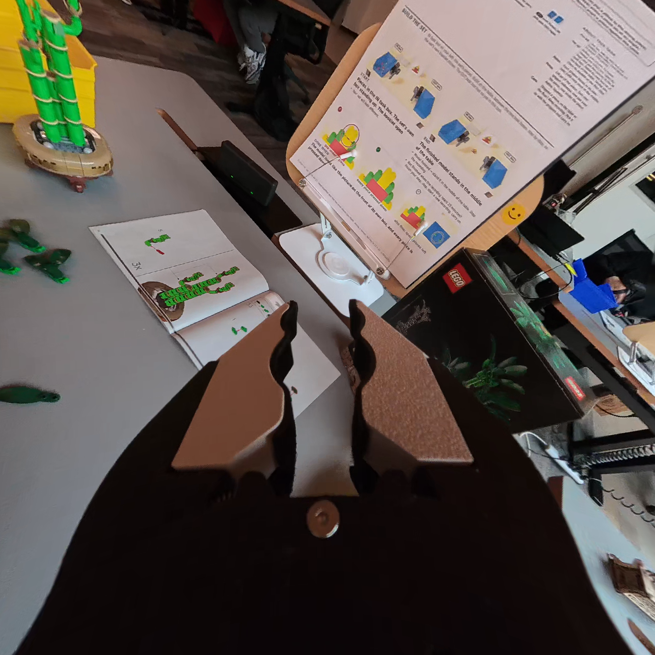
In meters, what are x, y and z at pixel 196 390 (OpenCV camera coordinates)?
(-0.039, 0.019, 0.083)

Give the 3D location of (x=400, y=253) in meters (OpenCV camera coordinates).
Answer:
(0.111, -0.113, 0.417)

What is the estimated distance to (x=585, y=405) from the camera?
0.24m

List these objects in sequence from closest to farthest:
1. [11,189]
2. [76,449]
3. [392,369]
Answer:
[392,369] → [76,449] → [11,189]

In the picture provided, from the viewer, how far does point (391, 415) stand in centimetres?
7.4

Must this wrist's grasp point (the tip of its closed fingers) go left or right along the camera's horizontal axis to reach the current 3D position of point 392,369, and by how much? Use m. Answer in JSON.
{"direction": "right", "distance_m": 0.023}

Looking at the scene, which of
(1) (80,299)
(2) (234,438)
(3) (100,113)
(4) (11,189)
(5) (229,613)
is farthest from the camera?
(3) (100,113)

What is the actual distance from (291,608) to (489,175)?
445mm

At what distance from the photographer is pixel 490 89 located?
33.5 centimetres

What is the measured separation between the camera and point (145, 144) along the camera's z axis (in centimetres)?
51.5

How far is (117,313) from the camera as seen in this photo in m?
0.35

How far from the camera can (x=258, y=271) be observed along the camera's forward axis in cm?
47.8

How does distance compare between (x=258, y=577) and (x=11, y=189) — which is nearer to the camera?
(x=258, y=577)

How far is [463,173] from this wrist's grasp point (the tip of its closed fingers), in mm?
336

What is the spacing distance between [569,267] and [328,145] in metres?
1.59

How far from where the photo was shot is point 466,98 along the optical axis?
0.34 m

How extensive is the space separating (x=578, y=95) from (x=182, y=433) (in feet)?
1.62

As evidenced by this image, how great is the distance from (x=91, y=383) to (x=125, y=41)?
2801 mm

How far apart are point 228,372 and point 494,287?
0.28 metres

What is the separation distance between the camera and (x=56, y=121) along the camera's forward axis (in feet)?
1.15

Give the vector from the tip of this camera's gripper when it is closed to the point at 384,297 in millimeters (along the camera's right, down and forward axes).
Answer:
(132, -55, 478)

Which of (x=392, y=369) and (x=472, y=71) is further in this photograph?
(x=472, y=71)

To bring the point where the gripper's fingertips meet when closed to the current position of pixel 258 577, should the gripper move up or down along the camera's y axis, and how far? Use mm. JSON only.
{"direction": "down", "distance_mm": 53}

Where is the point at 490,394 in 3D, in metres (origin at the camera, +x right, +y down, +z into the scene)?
(0.171, 0.070, 0.290)

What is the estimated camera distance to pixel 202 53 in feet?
7.64

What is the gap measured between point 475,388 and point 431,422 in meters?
0.27

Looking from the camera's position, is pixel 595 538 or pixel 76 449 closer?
pixel 76 449
